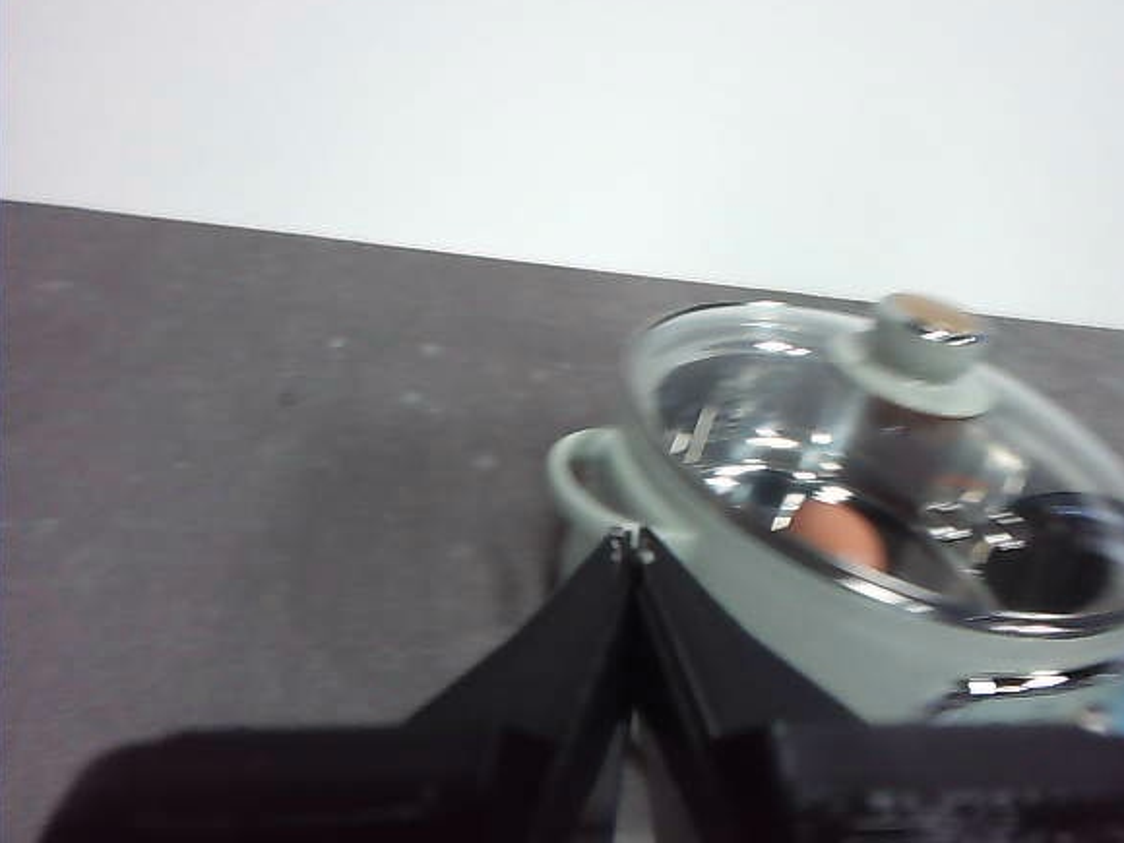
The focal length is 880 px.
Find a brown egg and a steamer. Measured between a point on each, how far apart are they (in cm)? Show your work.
Brown egg: pixel (838, 531), depth ≈ 39.9 cm
Steamer: pixel (811, 611), depth ≈ 28.9 cm
Difference in the image plane ≈ 3.6 cm
Depth difference = 39.9 − 28.9 = 11.0 cm
Straight-line distance = √(difference in the image plane² + depth difference²) = √(3.6² + 11.0²) = 11.6 cm
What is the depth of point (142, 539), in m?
0.412
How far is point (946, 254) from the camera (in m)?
0.969
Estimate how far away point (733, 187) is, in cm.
86.3
